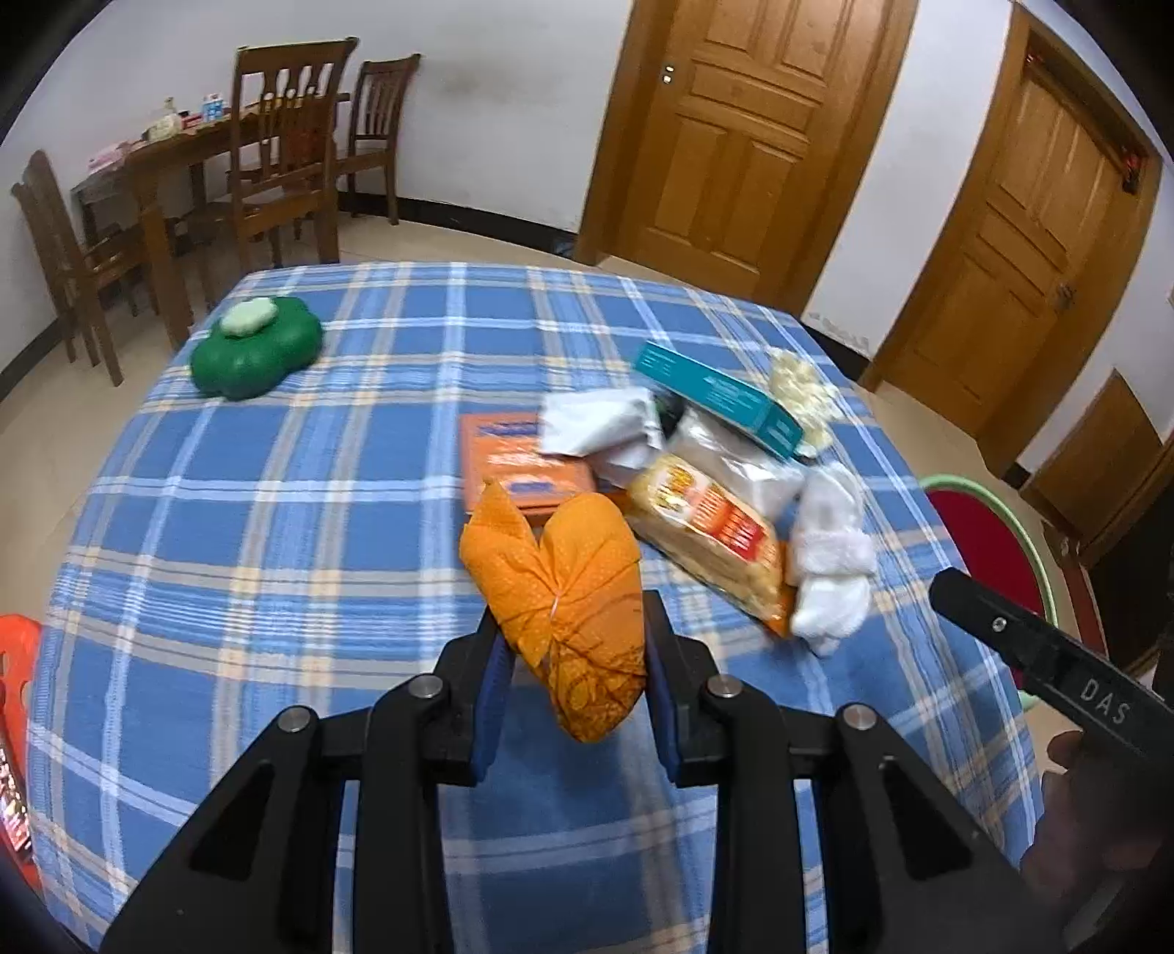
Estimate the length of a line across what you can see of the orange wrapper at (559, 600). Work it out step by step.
True span ≈ 3.7 cm
Endpoints: (502, 633), (639, 556)
Span in the image = √((639 - 502)² + (633 - 556)²) = 157 px
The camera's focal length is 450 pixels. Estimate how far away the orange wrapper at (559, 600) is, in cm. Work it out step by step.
Depth = focal length × true span / span in the image = 450 × 3.7 / 157 = 10.6 cm
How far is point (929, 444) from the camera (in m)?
1.482
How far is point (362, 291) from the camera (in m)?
0.307
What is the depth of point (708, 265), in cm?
178.3
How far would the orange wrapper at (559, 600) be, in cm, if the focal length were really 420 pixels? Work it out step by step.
Depth = focal length × true span / span in the image = 420 × 3.7 / 157 = 9.9 cm
